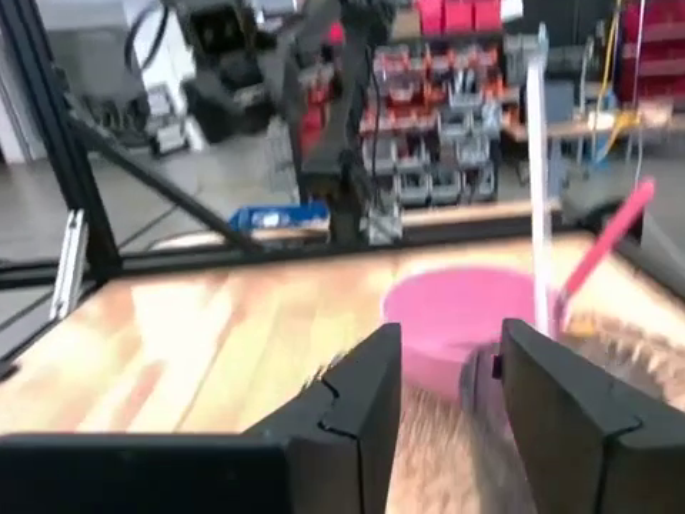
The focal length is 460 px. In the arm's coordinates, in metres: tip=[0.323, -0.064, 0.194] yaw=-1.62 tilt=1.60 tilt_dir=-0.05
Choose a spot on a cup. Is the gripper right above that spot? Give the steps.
Cup: pixel (483, 374)
Going straight down, the gripper lands: below the image
Gap right in the image ≈ 0.023 m
Gap up in the image ≈ 0.099 m
Image right, in the arm's axes = (cos(yaw), sin(yaw)) = (cos(-1.62), sin(-1.62)) = (-0.049, -0.999)
Image up, in the arm's axes = (-sin(yaw), cos(yaw)) = (0.999, -0.049)
Move = gap right * image right + gap up * image up = 0.023 * (-0.049, -0.999) + 0.099 * (0.999, -0.049) = (0.098, -0.028) m
Target = tip + move = (0.323, -0.064) + (0.098, -0.028) = (0.421, -0.092) m
Distance to move = sqrt(0.098^2 + (-0.028)^2) = 0.102 m
Lined up (within 0.02 m)? 0.102 >= 0.02, so no
